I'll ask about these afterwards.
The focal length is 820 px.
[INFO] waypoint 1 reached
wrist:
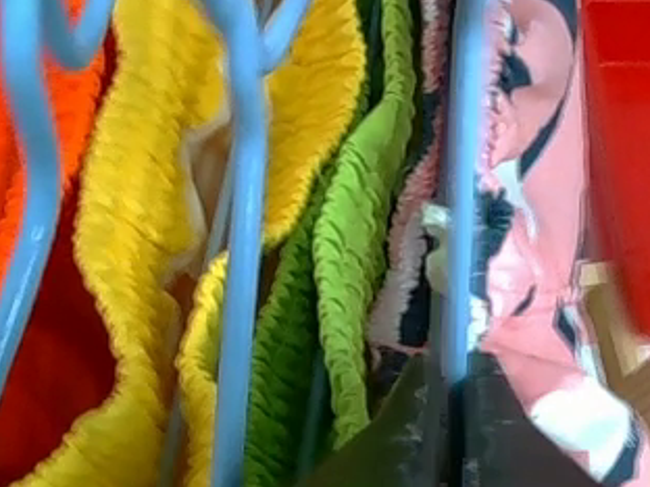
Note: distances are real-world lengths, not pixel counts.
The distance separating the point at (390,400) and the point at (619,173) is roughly 54cm.
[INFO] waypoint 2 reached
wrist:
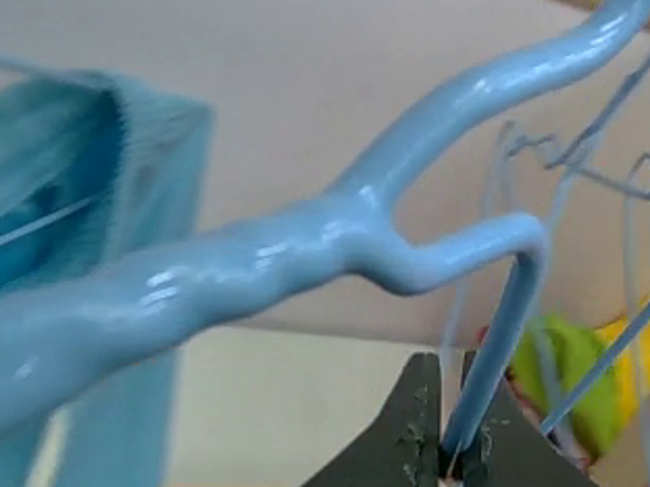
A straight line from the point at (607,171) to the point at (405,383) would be 80cm long.
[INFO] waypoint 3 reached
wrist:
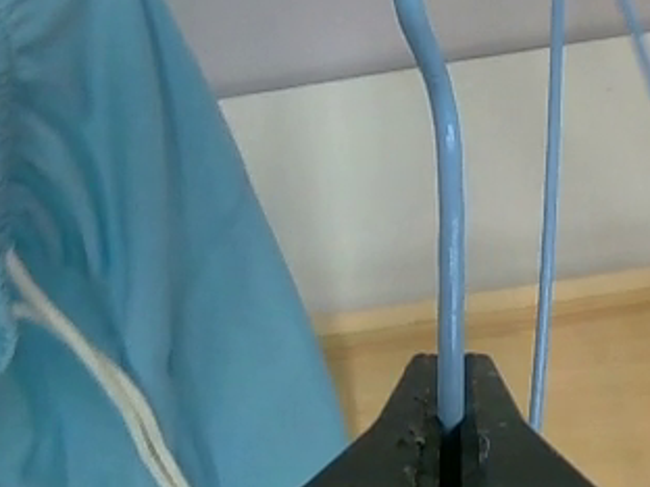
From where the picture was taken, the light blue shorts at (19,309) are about 31cm away.
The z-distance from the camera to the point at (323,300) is 65cm.
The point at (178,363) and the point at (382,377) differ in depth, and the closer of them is the point at (178,363).
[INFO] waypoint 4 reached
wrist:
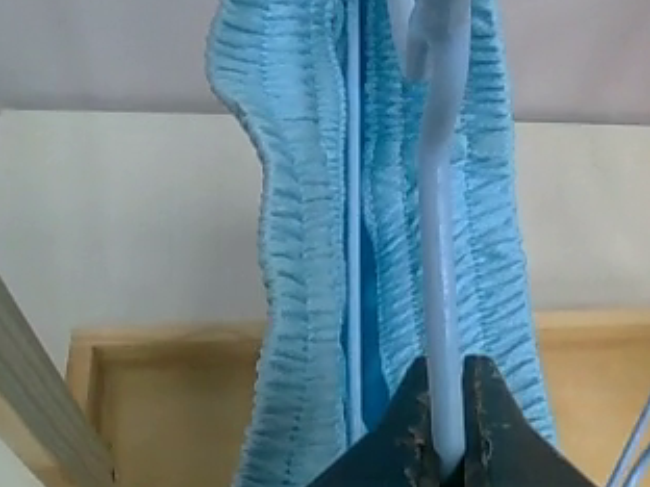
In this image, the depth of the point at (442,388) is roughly 12cm.
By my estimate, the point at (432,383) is 12cm from the camera.
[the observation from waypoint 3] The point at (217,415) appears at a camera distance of 45cm.
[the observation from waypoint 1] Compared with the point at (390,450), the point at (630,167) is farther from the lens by 52cm.
